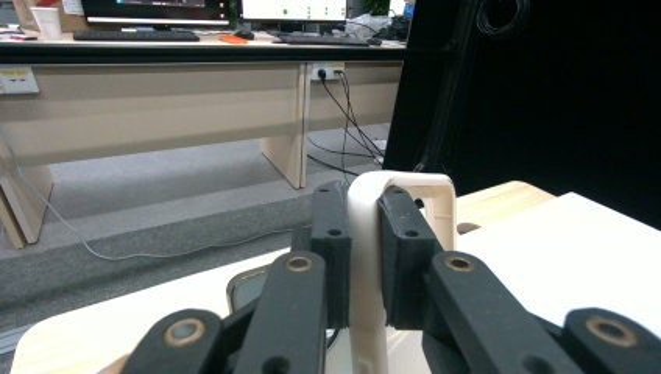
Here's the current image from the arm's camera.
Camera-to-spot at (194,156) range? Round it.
2.1 metres
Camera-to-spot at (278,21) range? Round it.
1.7 metres
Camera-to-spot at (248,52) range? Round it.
1.0 metres
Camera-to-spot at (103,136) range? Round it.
1.3 metres
